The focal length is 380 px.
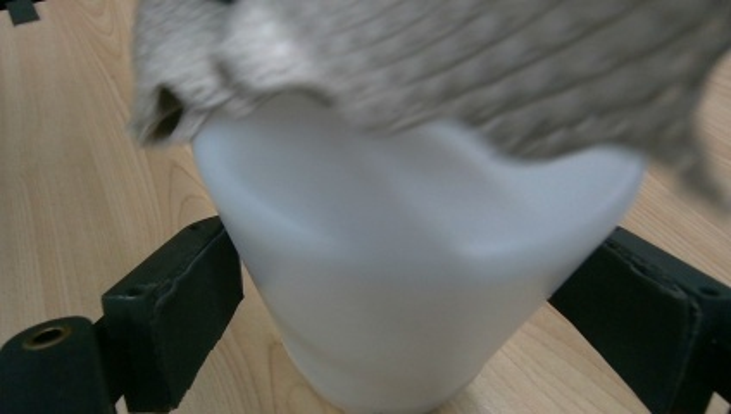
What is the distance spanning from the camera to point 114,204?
0.669ft

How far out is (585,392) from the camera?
14.6 cm

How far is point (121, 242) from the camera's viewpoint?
0.621 feet

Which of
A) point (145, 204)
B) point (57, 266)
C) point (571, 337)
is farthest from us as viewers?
point (145, 204)

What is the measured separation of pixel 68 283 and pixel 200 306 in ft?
0.489

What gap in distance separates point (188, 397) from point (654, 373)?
0.150 meters

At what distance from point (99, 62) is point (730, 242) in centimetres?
42.2

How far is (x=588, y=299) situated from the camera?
0.082 meters

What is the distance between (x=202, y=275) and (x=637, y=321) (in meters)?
0.084

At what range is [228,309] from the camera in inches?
3.36

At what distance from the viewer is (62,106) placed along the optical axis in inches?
10.10

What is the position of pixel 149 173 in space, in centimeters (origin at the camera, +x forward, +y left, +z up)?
(21.8, 12.6, 1.9)

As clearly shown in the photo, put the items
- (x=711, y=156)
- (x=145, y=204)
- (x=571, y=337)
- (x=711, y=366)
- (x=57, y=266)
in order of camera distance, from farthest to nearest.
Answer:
1. (x=711, y=156)
2. (x=145, y=204)
3. (x=57, y=266)
4. (x=571, y=337)
5. (x=711, y=366)

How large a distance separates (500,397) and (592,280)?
0.087 m

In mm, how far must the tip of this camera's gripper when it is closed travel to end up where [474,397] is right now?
82

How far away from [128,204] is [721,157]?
0.345m

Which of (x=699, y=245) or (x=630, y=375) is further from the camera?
(x=699, y=245)

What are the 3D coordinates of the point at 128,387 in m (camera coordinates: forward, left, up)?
(0.062, 0.039, -0.030)

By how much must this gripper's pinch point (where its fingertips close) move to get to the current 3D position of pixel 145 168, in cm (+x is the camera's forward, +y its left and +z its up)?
(10.8, 13.8, 2.9)

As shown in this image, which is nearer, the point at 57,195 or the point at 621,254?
the point at 621,254

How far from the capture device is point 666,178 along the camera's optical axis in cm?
21.3

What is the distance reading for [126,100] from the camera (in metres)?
0.260

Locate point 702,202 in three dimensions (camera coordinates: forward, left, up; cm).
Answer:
(20.2, -18.4, 0.2)

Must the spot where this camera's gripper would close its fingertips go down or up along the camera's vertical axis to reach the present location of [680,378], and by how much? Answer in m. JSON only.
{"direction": "down", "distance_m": 0.023}

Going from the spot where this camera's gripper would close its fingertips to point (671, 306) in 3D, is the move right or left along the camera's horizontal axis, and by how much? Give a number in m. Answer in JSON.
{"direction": "right", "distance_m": 0.044}

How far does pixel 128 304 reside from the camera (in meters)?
0.057

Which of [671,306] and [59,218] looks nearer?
[671,306]
